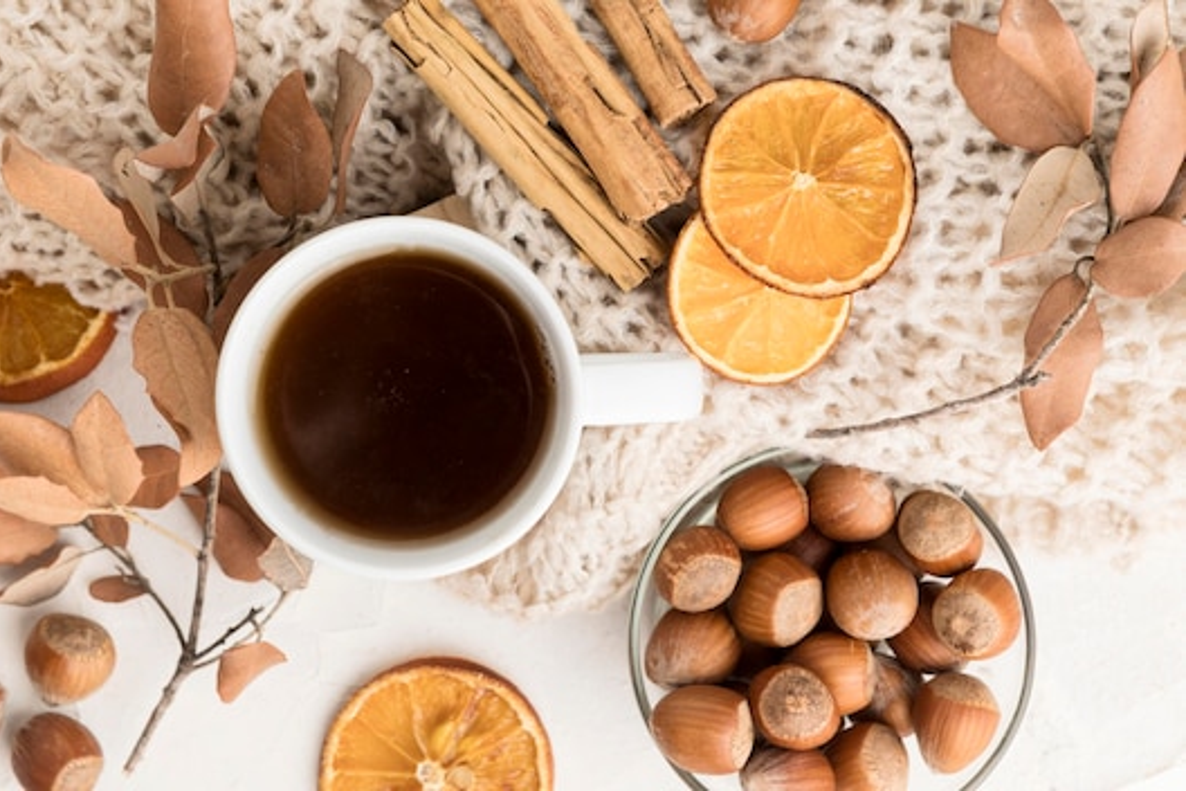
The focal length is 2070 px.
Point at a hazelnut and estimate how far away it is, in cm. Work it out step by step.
Pixel: (704, 729)
Opposite edges: (652, 715), (753, 742)
Apparent span = sqrt((753 - 652)**2 + (742 - 715)**2) = 105 px
Actual span ~ 2.7 cm
Depth = focal length * actual span / apparent span = 2070 * 2.7 / 105 = 53.2 cm
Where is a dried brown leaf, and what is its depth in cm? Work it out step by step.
Pixel: (180, 383)
Opposite edges: (162, 308), (205, 475)
Apparent span = sqrt((205 - 162)**2 + (475 - 308)**2) = 172 px
Actual span ~ 3.9 cm
Depth = focal length * actual span / apparent span = 2070 * 3.9 / 172 = 46.9 cm
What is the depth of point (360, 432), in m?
0.487
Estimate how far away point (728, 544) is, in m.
0.532
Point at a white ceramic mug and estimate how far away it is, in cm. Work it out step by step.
Pixel: (558, 443)
Opposite edges: (216, 403), (701, 394)
Apparent span = sqrt((701 - 216)**2 + (403 - 394)**2) = 485 px
Actual span ~ 11.0 cm
Depth = focal length * actual span / apparent span = 2070 * 11.0 / 485 = 46.9 cm
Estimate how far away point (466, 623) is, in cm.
57.3
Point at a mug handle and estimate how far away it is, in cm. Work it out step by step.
Pixel: (639, 387)
Opposite edges: (580, 389), (704, 387)
Apparent span = sqrt((704 - 580)**2 + (389 - 387)**2) = 124 px
Actual span ~ 2.8 cm
Depth = focal length * actual span / apparent span = 2070 * 2.8 / 124 = 46.7 cm
